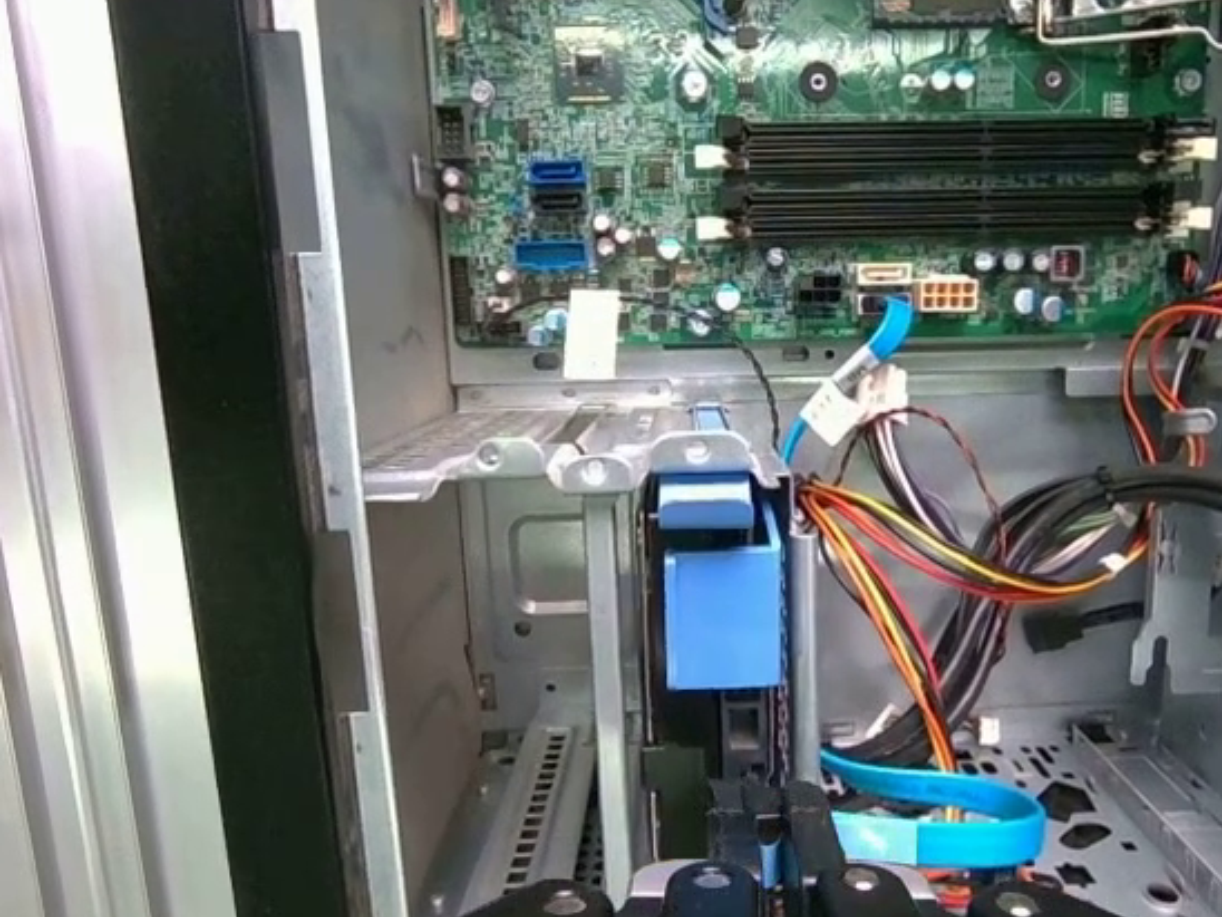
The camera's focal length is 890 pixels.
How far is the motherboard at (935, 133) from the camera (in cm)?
27.3
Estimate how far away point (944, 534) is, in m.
0.279
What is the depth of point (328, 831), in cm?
14.7
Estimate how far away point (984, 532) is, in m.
0.276
